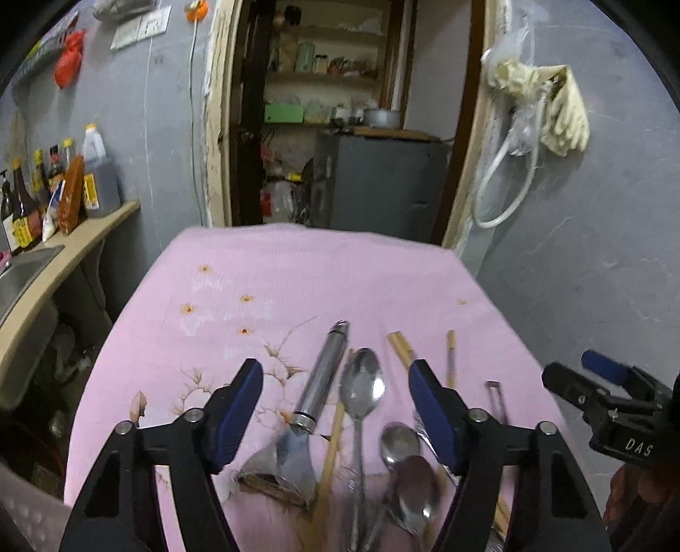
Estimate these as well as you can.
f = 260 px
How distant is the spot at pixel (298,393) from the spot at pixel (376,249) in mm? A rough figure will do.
about 243 mm
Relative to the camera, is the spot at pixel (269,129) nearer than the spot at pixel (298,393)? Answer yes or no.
no
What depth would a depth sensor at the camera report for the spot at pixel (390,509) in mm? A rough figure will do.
about 127 mm
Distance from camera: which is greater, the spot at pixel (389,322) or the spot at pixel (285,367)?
the spot at pixel (389,322)
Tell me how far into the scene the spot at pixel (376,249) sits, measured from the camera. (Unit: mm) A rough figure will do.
about 370 mm
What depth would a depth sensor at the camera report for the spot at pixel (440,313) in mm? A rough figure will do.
about 291 mm
